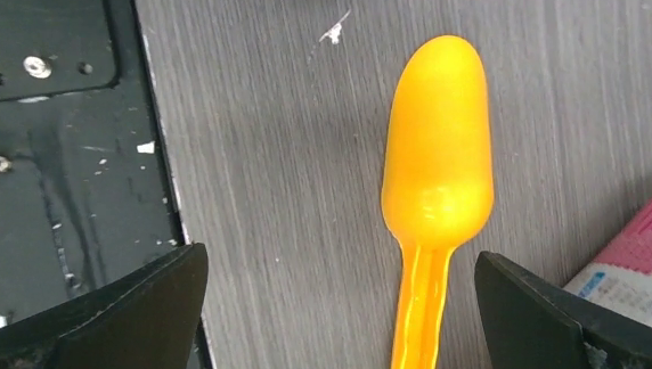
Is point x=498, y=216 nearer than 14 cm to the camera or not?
No
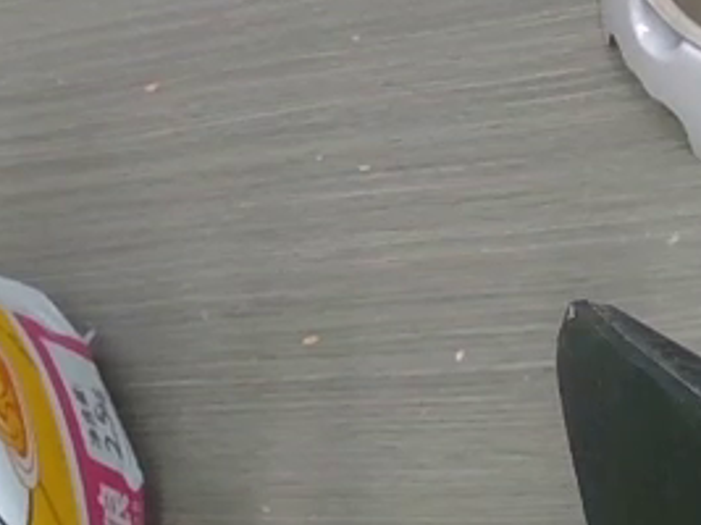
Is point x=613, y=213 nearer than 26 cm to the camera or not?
No
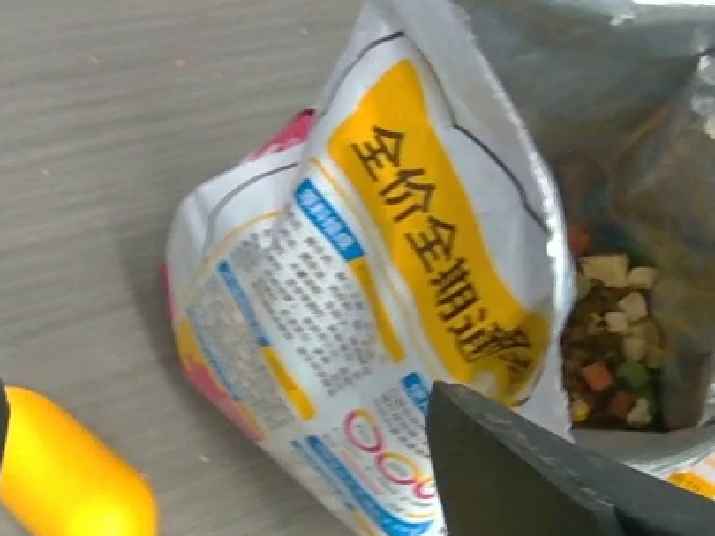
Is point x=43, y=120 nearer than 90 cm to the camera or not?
Yes
